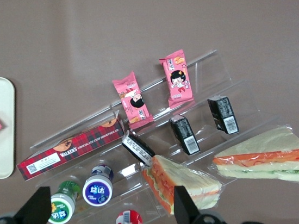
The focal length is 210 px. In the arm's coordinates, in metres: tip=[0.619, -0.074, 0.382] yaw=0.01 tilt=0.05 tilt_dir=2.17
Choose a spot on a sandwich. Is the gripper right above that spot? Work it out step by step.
Sandwich: at (261, 159)
Going straight down, the gripper lands at: (127, 130)
Error right in the picture ≈ 0.218 m
Error up in the picture ≈ -0.038 m
Picture right, in the arm's axes = (cos(yaw), sin(yaw)) = (cos(0.01), sin(0.01)) = (1.000, 0.010)
Picture up, in the arm's axes = (-sin(yaw), cos(yaw)) = (-0.010, 1.000)
Move = error right × picture right + error up × picture up = 0.218 × (1.000, 0.010) + (-0.038) × (-0.010, 1.000) = (0.218, -0.036) m
New position = tip + move = (0.619, -0.074) + (0.218, -0.036) = (0.837, -0.110) m
Distance to move = √(0.218² + (-0.036)²) = 0.221 m
Lined up (within 0.02 m)? 0.221 ≥ 0.02, so no
